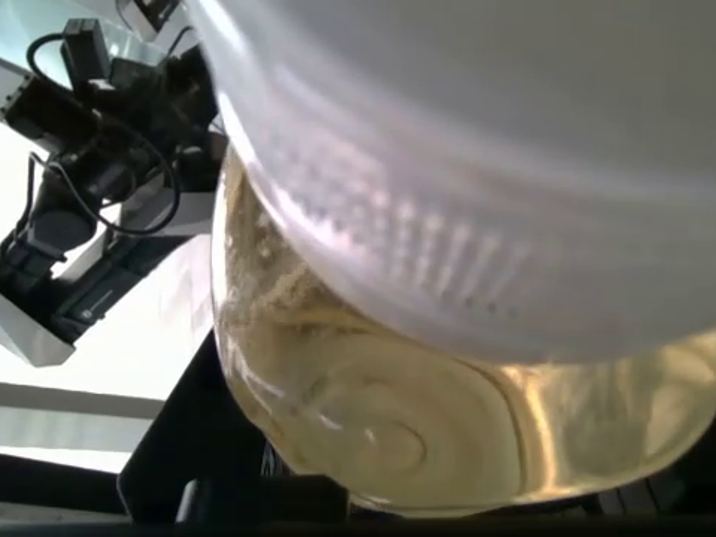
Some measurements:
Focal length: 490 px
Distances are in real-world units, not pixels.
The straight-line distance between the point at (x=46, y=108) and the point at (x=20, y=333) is 31.5 cm.
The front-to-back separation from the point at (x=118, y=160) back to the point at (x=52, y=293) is 10.6 cm.
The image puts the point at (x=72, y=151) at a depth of 55.1 cm.
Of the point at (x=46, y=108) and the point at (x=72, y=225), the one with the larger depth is the point at (x=72, y=225).
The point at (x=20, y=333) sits 66.4 cm from the camera.
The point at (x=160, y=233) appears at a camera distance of 58.2 cm.
